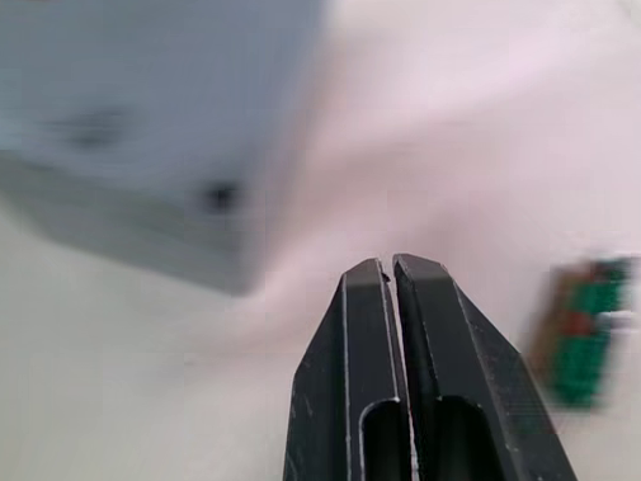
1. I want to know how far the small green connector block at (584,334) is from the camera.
Estimated at 13.7 centimetres.
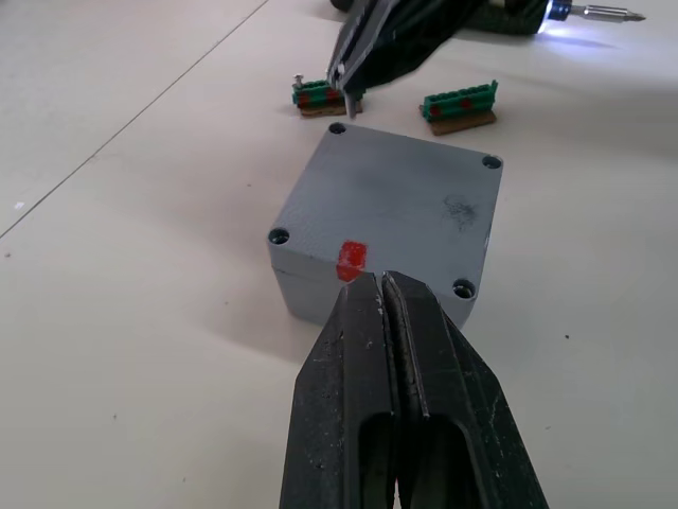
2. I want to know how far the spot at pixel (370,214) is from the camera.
Estimated at 16.0 centimetres.
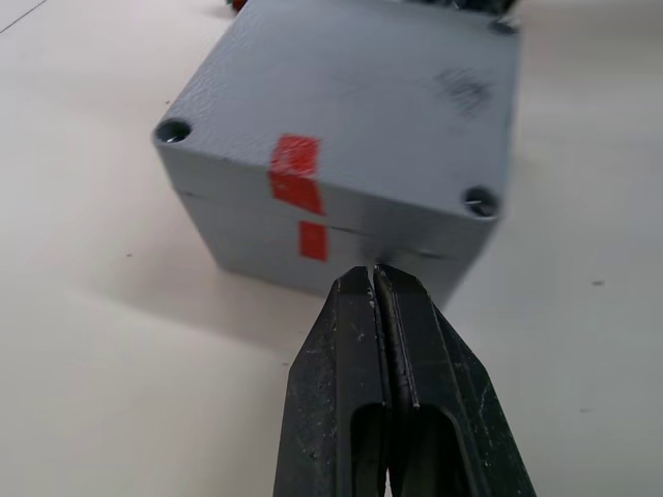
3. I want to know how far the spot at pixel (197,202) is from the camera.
Estimated at 10.3 centimetres.
